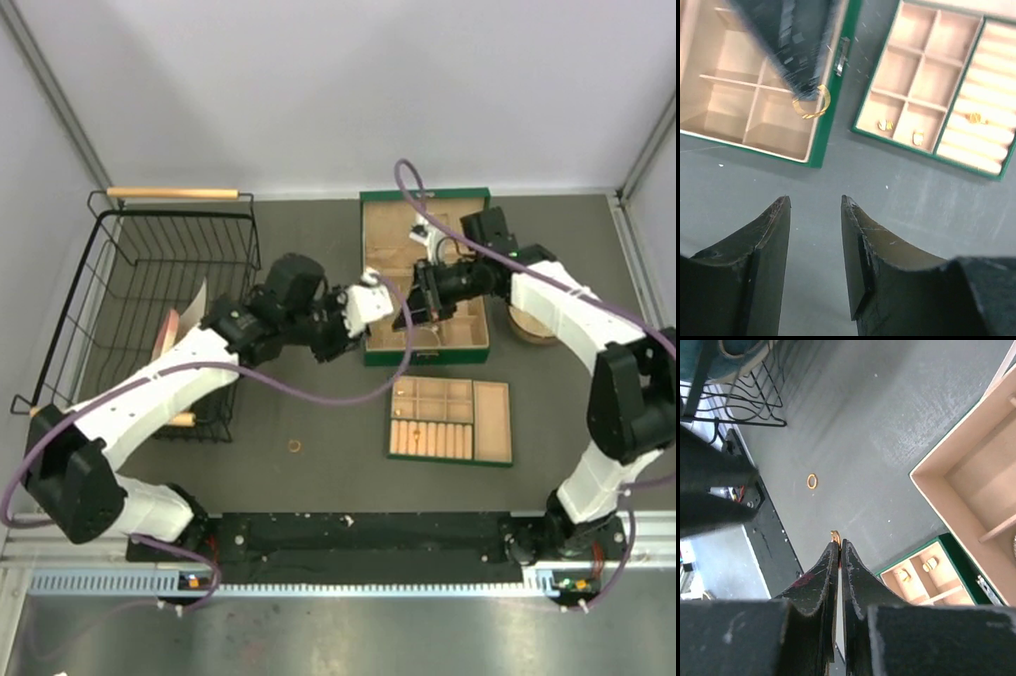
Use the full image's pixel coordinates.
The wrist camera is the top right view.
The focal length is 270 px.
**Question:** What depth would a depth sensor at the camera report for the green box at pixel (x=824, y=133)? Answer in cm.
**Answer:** 29.9 cm from the camera.

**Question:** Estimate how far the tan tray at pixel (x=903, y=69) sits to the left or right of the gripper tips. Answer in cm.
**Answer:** It's 9.8 cm right.

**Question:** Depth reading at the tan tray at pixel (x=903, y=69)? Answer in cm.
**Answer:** 30.1 cm or so.

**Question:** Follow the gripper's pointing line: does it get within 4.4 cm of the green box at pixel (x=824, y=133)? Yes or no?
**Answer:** no

